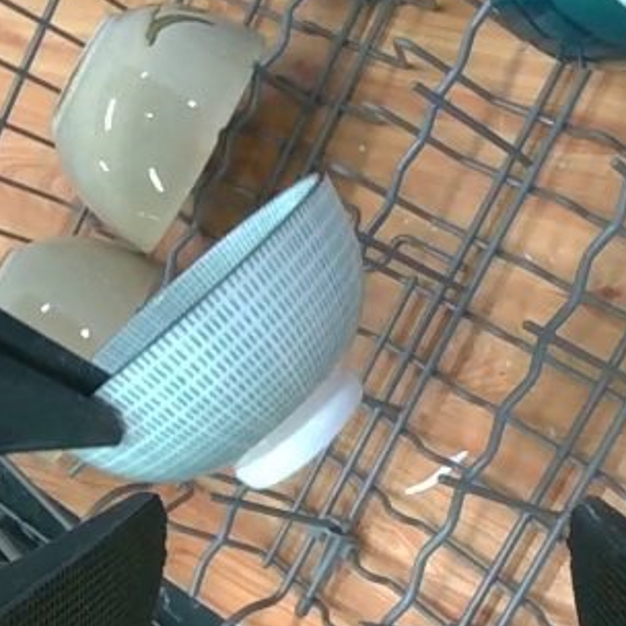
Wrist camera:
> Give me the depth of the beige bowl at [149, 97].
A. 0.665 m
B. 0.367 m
B. 0.367 m
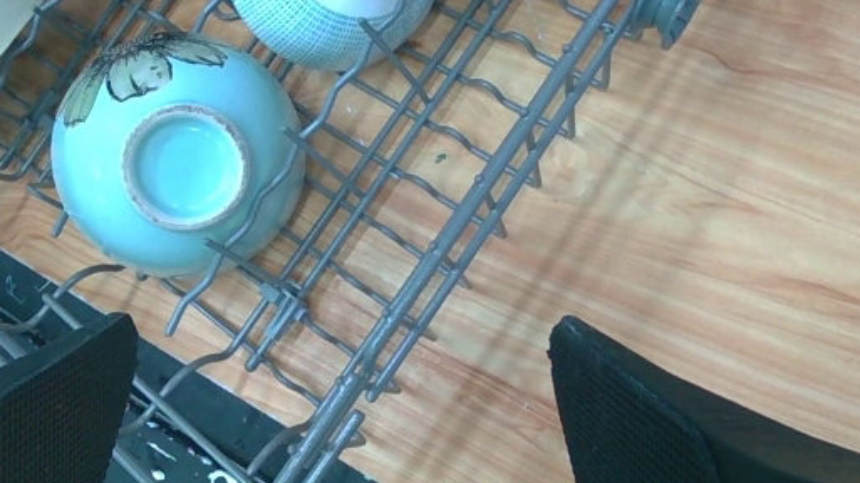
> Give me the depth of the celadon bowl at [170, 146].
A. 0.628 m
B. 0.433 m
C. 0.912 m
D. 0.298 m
D. 0.298 m
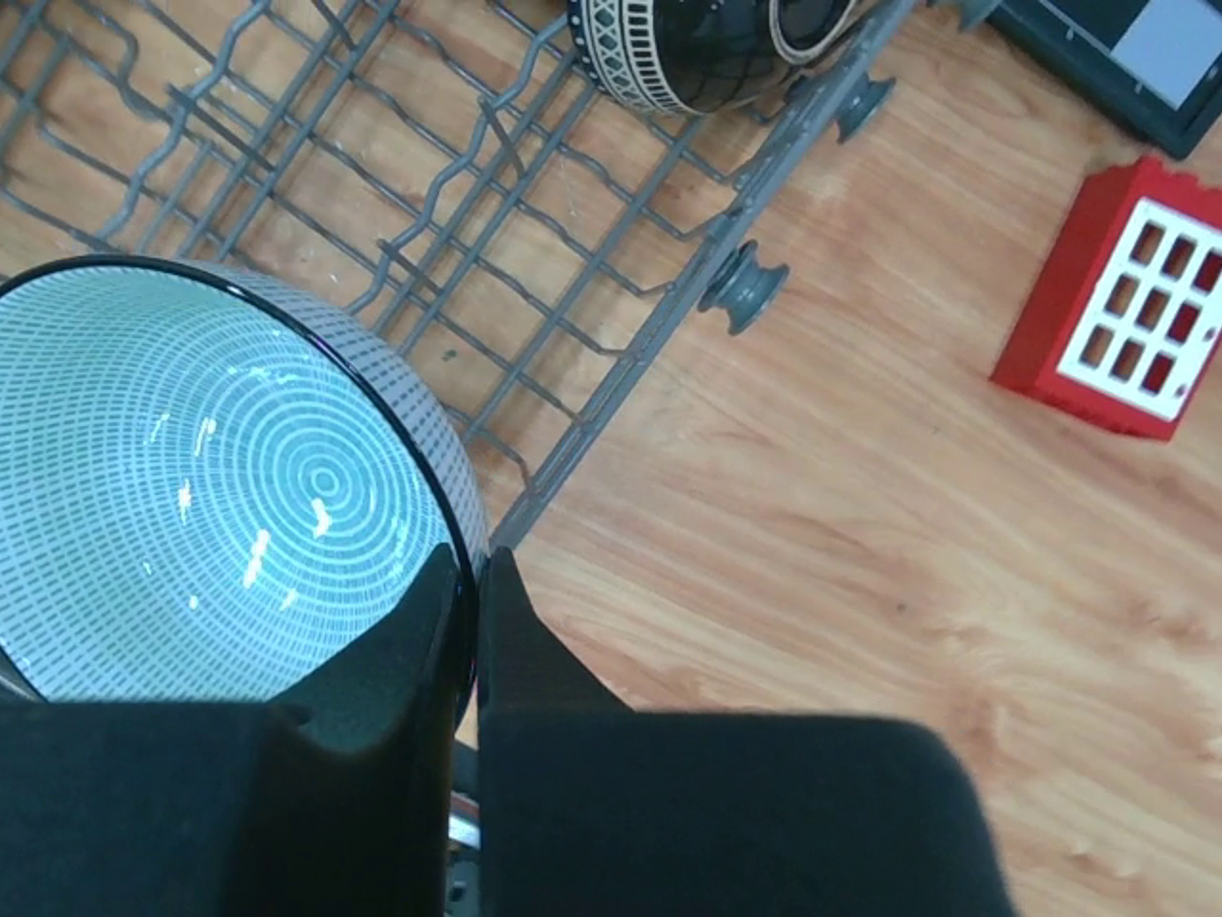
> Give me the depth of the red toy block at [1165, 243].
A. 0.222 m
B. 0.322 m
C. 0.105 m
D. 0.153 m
B. 0.322 m
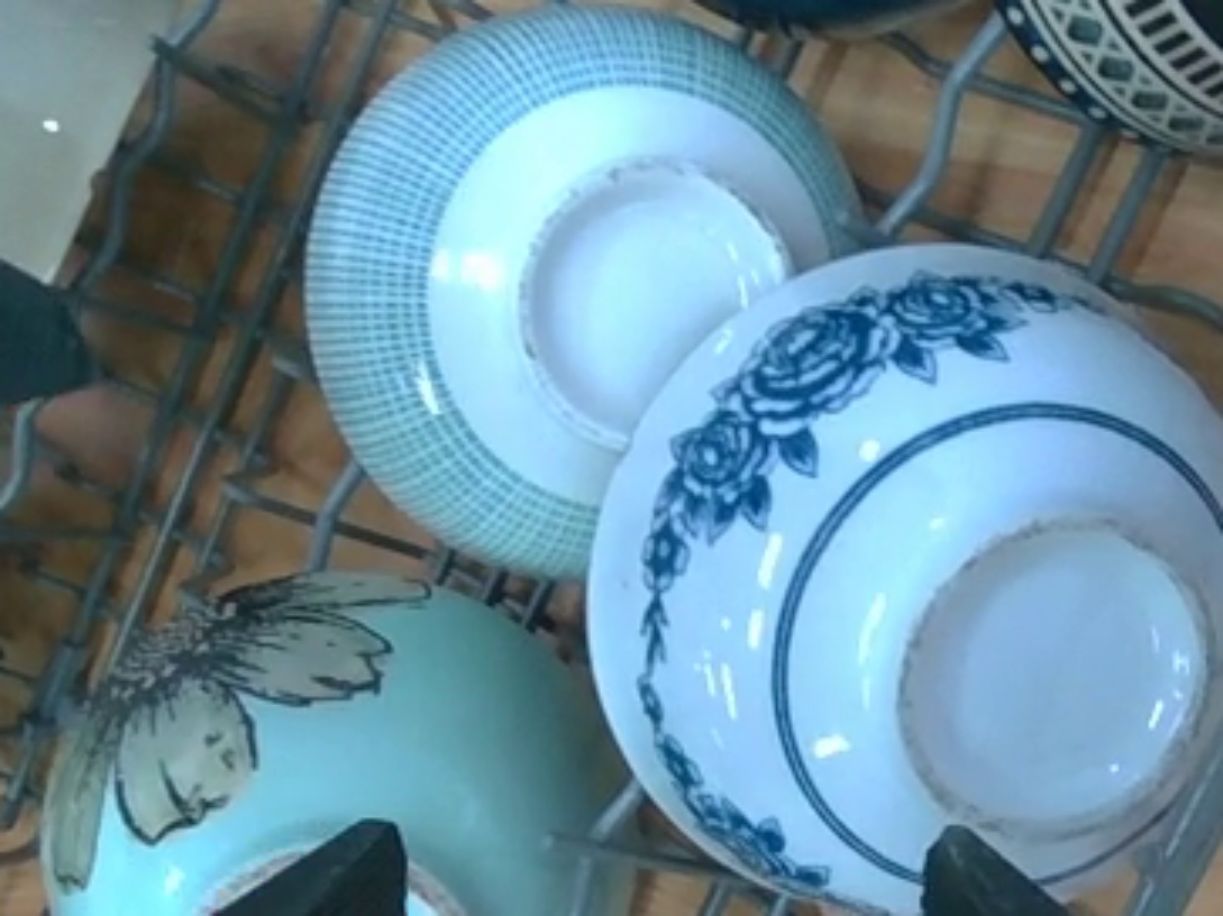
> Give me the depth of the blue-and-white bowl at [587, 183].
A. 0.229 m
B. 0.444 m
A. 0.229 m
